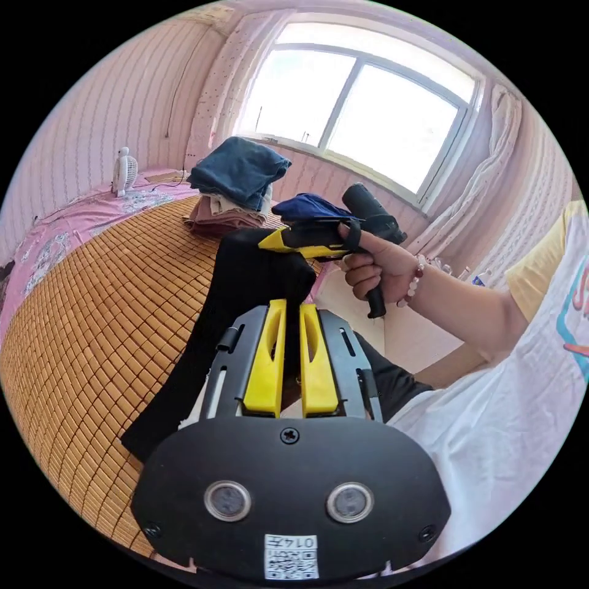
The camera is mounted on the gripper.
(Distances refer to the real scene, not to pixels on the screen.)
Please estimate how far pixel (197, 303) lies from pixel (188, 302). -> 2.4 cm
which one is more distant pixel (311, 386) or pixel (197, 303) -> Pixel (197, 303)
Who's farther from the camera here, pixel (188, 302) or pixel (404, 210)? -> Pixel (404, 210)
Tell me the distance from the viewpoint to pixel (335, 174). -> 112.9 cm
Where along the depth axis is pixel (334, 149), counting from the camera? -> 105.1 cm
